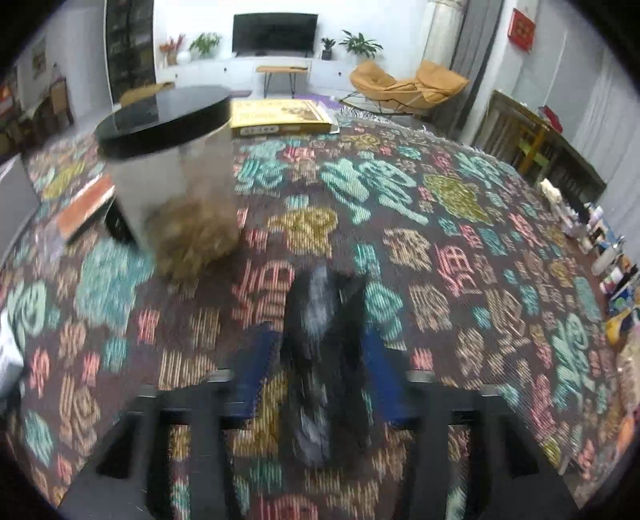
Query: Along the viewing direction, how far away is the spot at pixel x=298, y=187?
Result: Depth: 23.4 cm.
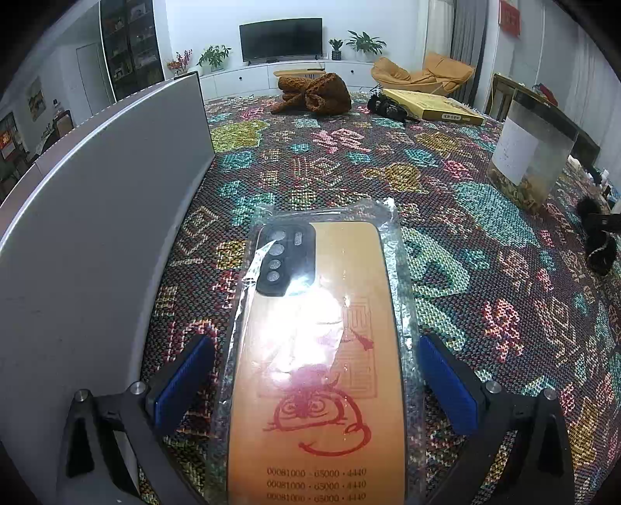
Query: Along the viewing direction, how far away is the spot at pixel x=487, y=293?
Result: Depth: 12.0 cm.
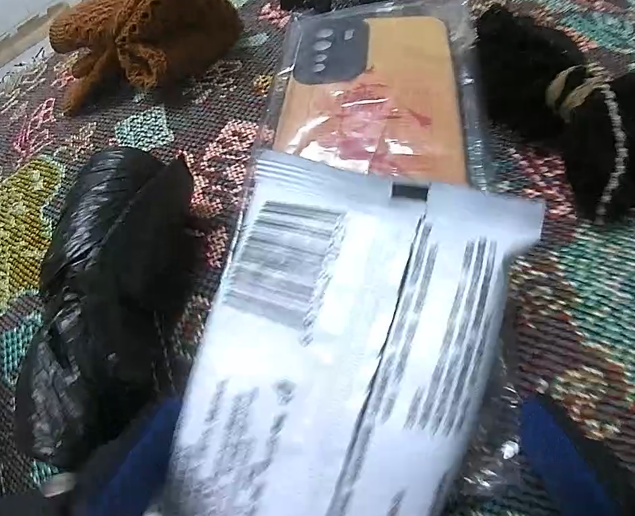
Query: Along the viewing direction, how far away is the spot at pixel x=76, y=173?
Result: Depth: 18.0 cm.
